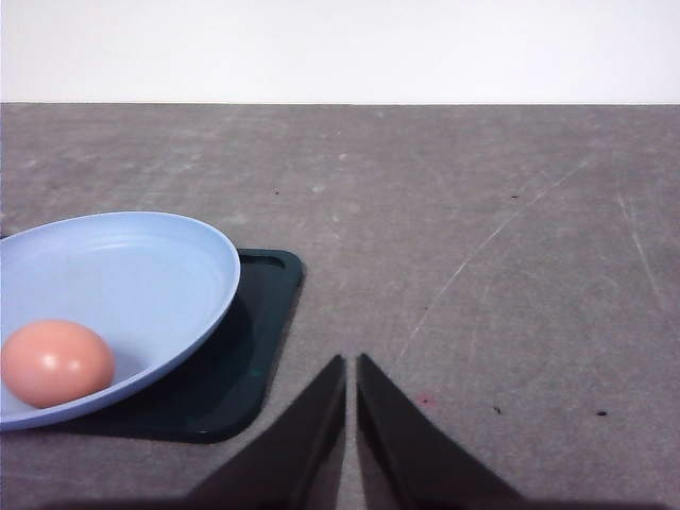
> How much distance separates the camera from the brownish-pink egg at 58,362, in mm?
Depth: 228mm.
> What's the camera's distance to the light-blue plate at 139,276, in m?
I'd estimate 0.341m.
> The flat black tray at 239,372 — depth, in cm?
Roughly 26.9cm.
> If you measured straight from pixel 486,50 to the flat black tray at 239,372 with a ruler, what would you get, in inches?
Estimated: 22.1in.
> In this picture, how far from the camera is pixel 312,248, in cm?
38.4cm, roughly.
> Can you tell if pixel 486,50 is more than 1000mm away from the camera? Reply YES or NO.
NO
